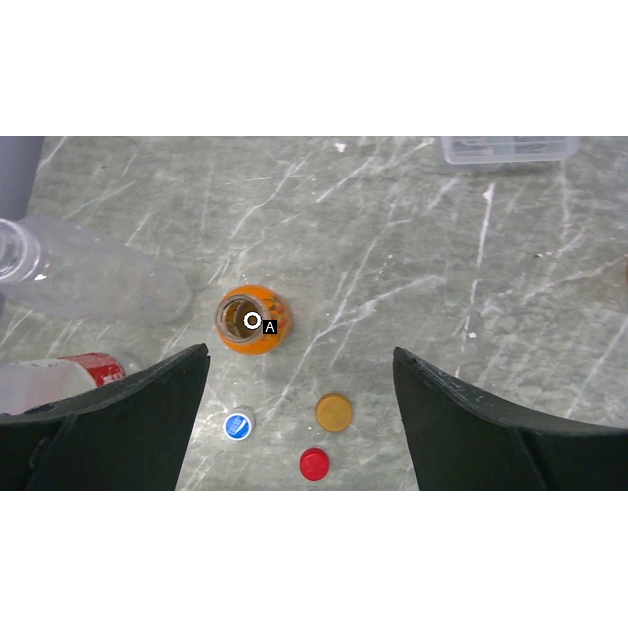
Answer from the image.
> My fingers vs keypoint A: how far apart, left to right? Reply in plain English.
Measured sideways from the fingers, the position of keypoint A is 4.3 centimetres to the left.
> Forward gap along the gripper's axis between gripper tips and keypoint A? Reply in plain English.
Counting only the direction the gripper points, keypoint A is ahead of the jaw tips by 7.5 centimetres.
